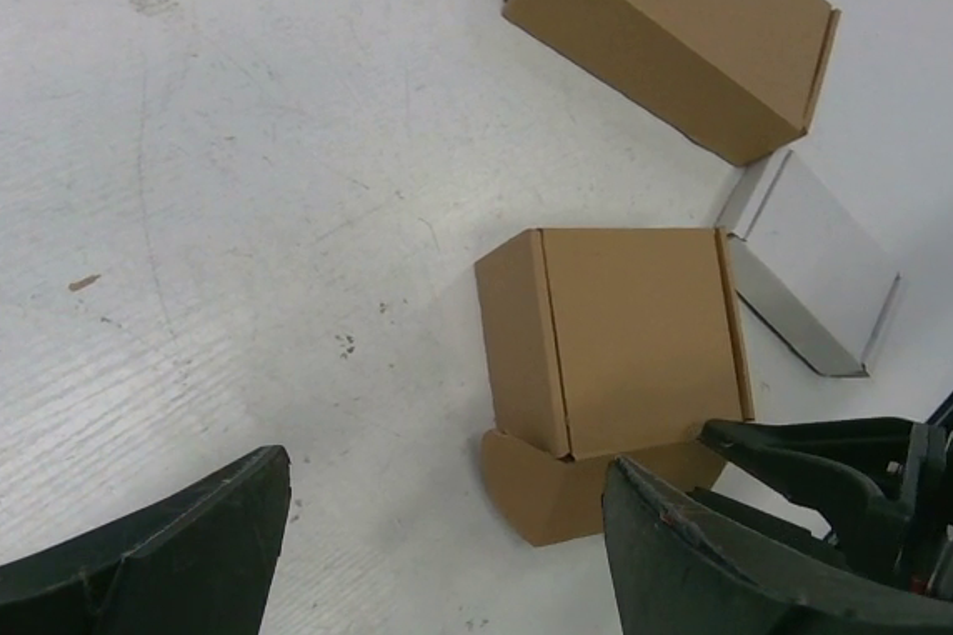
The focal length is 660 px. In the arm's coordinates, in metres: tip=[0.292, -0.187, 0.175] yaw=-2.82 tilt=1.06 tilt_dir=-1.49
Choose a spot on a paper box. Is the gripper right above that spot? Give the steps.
Paper box: pixel (635, 335)
Where the gripper would land: (317, 470)
Error right in the image ≈ 0.132 m
Error up in the image ≈ 0.062 m
Image right, in the arm's axes = (cos(yaw), sin(yaw)) = (cos(-2.82), sin(-2.82)) = (-0.949, -0.316)
Image up, in the arm's axes = (-sin(yaw), cos(yaw)) = (0.316, -0.949)
Move = error right × image right + error up × image up = 0.132 × (-0.949, -0.316) + 0.062 × (0.316, -0.949) = (-0.106, -0.101) m
Target = tip + move = (0.292, -0.187) + (-0.106, -0.101) = (0.186, -0.288) m
Length of the move = √((-0.106)² + (-0.101)²) = 0.146 m
Lined up (within 0.02 m)? 0.146 ≥ 0.02, so no
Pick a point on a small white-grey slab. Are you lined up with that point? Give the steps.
Small white-grey slab: pixel (810, 269)
Where the gripper would land: (317, 470)
Error right in the image ≈ 0.288 m
Error up in the image ≈ 0.123 m
Image right, in the arm's axes = (cos(yaw), sin(yaw)) = (cos(-2.82), sin(-2.82)) = (-0.949, -0.316)
Image up, in the arm's axes = (-sin(yaw), cos(yaw)) = (0.316, -0.949)
Move = error right × image right + error up × image up = 0.288 × (-0.949, -0.316) + 0.123 × (0.316, -0.949) = (-0.234, -0.208) m
Target = tip + move = (0.292, -0.187) + (-0.234, -0.208) = (0.058, -0.395) m
Length of the move = √((-0.234)² + (-0.208)²) = 0.313 m
Lined up (within 0.02 m)? 0.313 ≥ 0.02, so no
